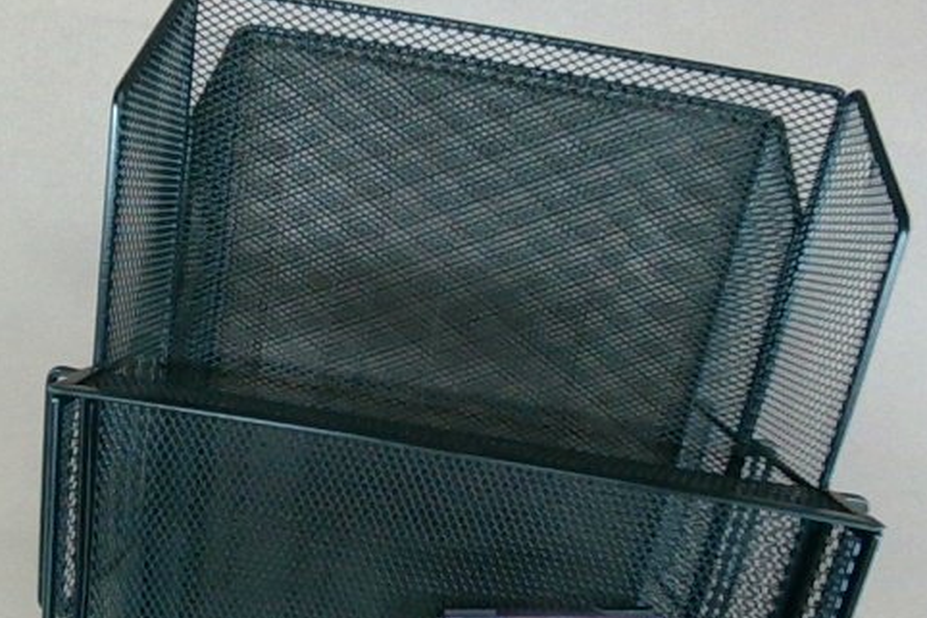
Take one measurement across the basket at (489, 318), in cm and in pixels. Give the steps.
Actual size ≈ 25.1 cm
Opposite edges: (49, 406), (829, 471)
Size in the image = √((829 - 49)² + (471 - 406)²) = 783 px
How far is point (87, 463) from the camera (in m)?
0.245
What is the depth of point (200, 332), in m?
0.351
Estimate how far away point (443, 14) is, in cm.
33.1
